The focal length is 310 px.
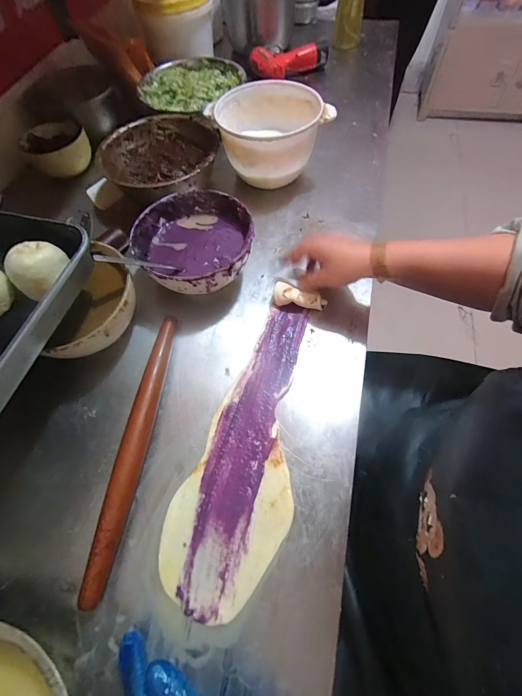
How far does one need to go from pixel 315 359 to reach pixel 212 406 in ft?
0.52

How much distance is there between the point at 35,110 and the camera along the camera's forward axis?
68.0 cm

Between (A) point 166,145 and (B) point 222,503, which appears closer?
(B) point 222,503

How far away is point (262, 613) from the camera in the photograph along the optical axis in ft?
1.01

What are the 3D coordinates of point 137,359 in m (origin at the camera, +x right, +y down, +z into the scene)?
(-0.183, 0.018, 0.452)

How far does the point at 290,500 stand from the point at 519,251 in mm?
364

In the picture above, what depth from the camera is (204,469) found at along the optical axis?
0.38 meters

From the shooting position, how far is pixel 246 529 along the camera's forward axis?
34.5 centimetres

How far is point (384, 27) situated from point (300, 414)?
1.28 metres

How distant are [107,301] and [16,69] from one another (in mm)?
802

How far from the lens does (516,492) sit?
181 mm

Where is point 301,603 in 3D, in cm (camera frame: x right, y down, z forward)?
(4.1, 25.8, 30.9)

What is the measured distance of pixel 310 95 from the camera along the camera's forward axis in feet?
1.86

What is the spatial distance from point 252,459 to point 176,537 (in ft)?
0.39

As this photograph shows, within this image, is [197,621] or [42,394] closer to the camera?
[197,621]

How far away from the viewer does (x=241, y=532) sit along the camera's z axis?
0.34 metres

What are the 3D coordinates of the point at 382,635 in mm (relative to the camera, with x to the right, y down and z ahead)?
(124, 293, 313)

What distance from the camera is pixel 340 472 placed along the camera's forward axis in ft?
1.20

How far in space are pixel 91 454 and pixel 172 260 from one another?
294mm

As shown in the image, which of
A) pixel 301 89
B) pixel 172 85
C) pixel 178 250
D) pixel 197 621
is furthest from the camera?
pixel 172 85

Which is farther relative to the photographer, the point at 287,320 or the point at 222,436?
the point at 287,320

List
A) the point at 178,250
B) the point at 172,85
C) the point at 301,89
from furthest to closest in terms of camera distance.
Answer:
the point at 172,85
the point at 301,89
the point at 178,250

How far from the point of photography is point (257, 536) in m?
0.34
